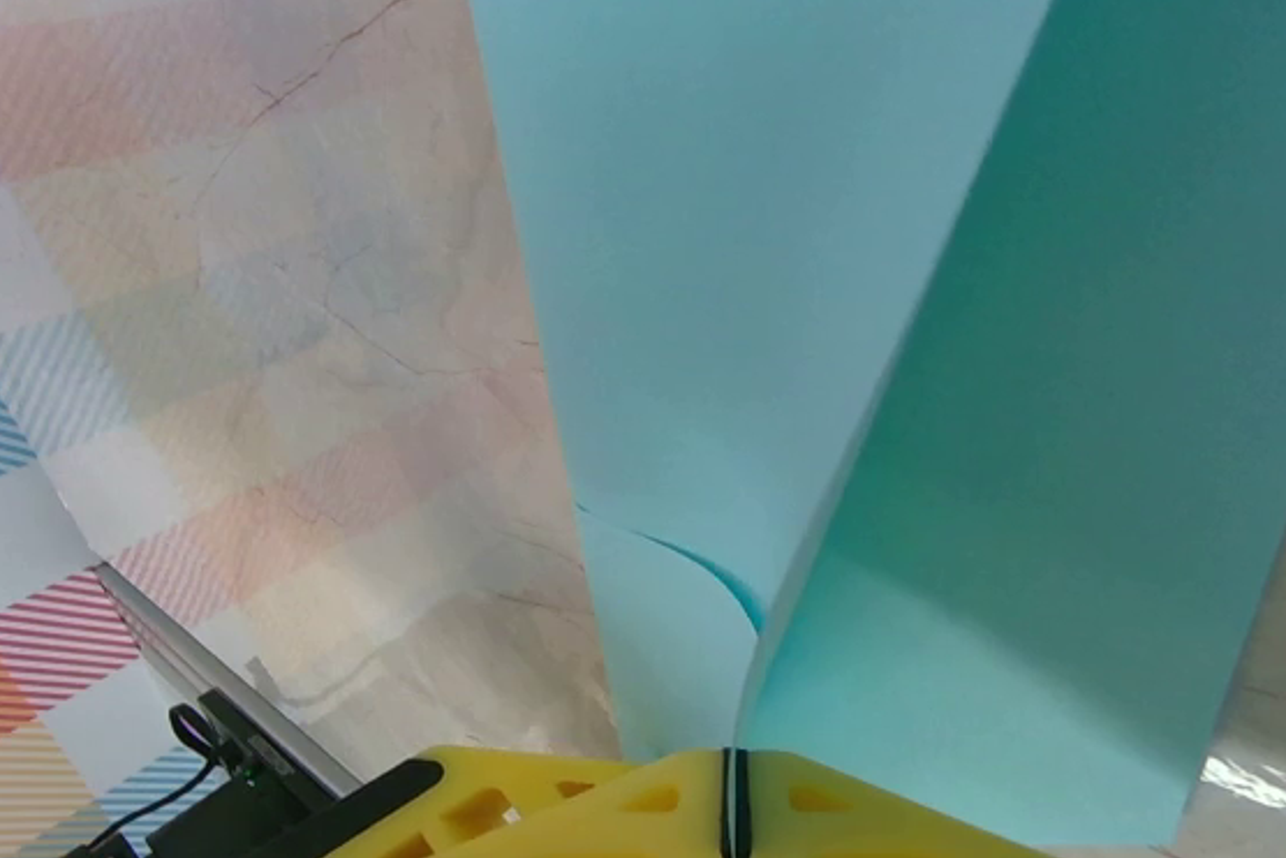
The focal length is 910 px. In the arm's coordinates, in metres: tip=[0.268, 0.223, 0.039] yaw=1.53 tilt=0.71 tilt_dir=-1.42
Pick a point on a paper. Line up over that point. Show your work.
Paper: pixel (750, 93)
Spot straight below the gripper: (896, 631)
Error right in the image: about -0.022 m
Error up in the image: about 0.061 m
Image right, in the arm's axes = (cos(yaw), sin(yaw)) = (cos(1.53), sin(1.53)) = (0.041, 0.999)
Image up, in the arm's axes = (-sin(yaw), cos(yaw)) = (-0.999, 0.041)
Move = error right * image right + error up * image up = -0.022 * (0.041, 0.999) + 0.061 * (-0.999, 0.041) = (-0.062, -0.019) m
Goal = tip + move = (0.268, 0.223) + (-0.062, -0.019) = (0.206, 0.204) m
Distance to move = sqrt((-0.062)^2 + (-0.019)^2) = 0.065 m
Lined up to begin with (within 0.02 m)? 0.065 >= 0.02, so no
